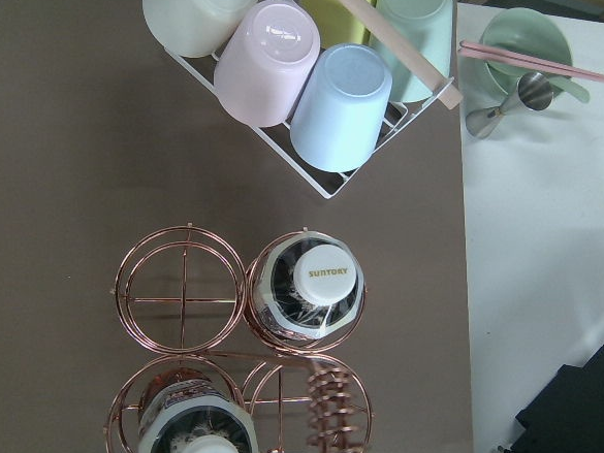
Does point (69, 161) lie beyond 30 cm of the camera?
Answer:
yes
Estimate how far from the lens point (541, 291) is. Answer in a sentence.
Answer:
It's about 63.9 cm away.
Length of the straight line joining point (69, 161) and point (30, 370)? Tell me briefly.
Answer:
18.9 cm
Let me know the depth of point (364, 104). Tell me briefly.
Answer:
About 34.1 cm.
